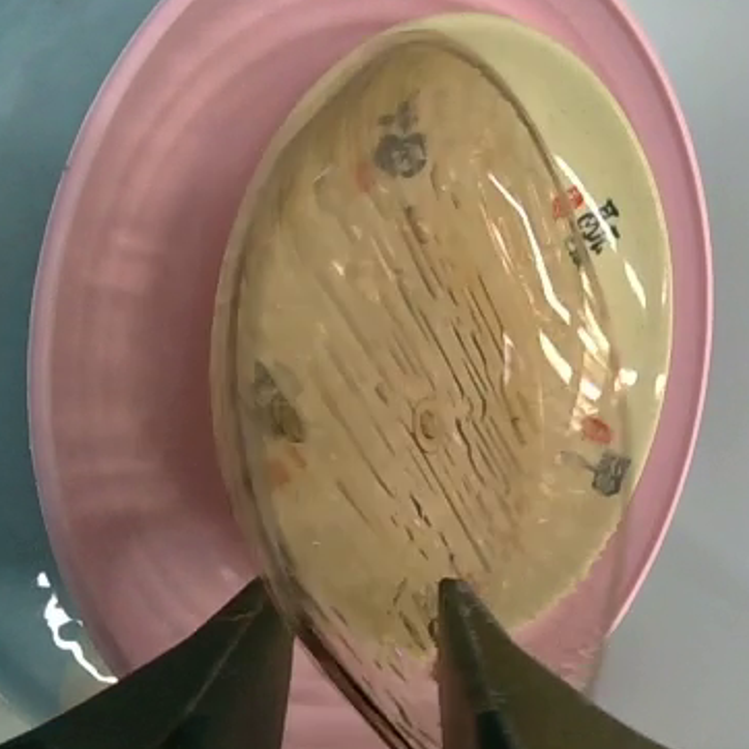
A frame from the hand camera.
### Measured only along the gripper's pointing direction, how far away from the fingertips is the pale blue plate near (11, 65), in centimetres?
The pale blue plate near (11, 65) is 5.5 cm ahead.

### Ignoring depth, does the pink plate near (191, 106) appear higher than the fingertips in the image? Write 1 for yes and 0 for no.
1.

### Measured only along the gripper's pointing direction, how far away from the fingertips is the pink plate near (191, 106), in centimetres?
The pink plate near (191, 106) is 6.3 cm ahead.

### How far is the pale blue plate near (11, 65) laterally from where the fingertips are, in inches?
About 2.2 in to the left, I think.

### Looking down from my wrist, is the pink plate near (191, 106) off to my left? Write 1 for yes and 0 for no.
1

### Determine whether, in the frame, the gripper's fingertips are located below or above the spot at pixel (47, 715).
The gripper's fingertips appear above the spot at pixel (47, 715) in the frame.

